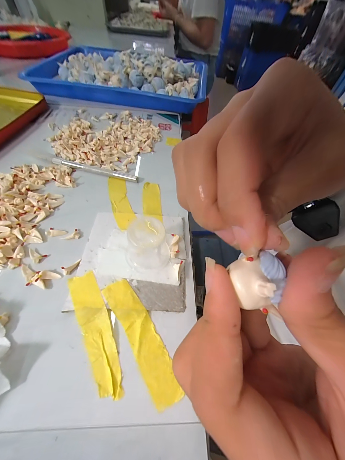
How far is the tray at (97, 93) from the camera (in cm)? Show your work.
Edge pixels: (19, 73), (205, 99)
Physical size ≈ 39.5 cm
Size in pixels = √((205 − 19)² + (99 − 73)²) = 188 px
Focal length ≈ 170 px
Distance from the camera = focal length × physical size / size in pixels = 170 × 39.5 / 188 = 35.7 cm
